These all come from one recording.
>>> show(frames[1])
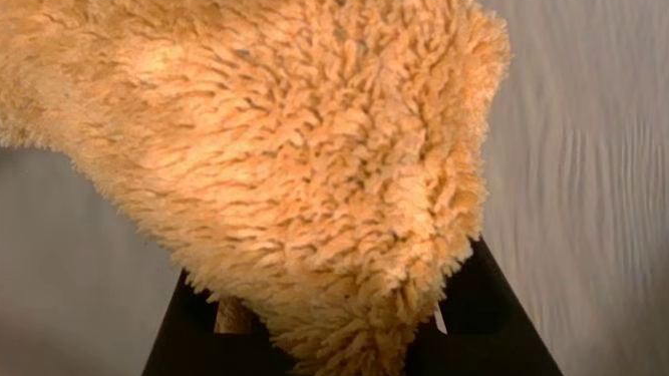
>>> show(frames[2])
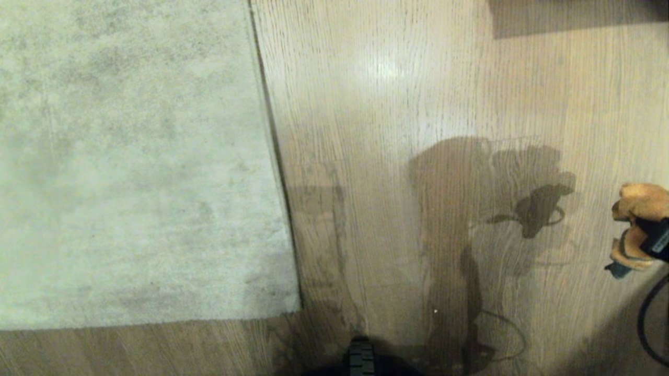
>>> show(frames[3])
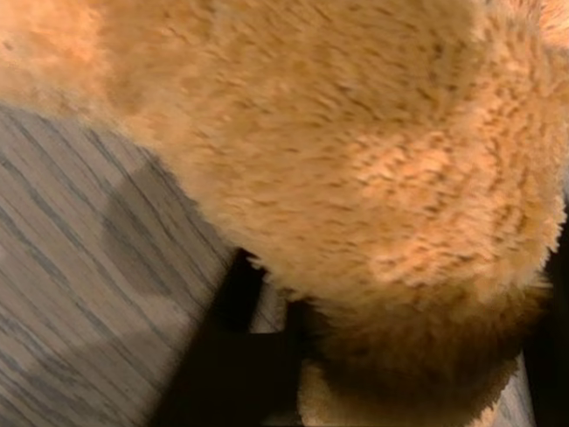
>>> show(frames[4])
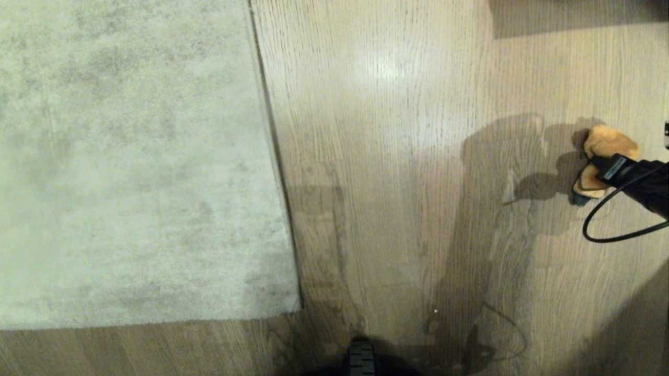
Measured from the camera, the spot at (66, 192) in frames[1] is 299 mm away.
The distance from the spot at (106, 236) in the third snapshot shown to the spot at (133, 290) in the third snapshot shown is 19 mm.
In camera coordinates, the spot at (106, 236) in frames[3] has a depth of 164 mm.
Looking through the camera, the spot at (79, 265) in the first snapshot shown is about 323 mm away.
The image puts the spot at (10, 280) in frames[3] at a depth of 170 mm.
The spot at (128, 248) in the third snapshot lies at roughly 166 mm from the camera.
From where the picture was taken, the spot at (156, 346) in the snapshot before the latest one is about 182 mm away.
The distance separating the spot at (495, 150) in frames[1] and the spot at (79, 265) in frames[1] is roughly 222 mm.
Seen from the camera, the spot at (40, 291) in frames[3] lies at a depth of 172 mm.
